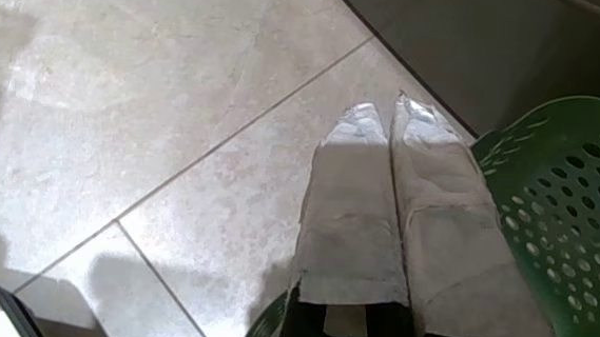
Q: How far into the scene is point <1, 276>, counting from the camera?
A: ~75.3 cm
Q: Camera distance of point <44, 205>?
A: ~77.5 cm
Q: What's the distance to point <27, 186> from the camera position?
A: ~77.9 cm
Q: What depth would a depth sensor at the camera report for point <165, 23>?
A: ~84.6 cm
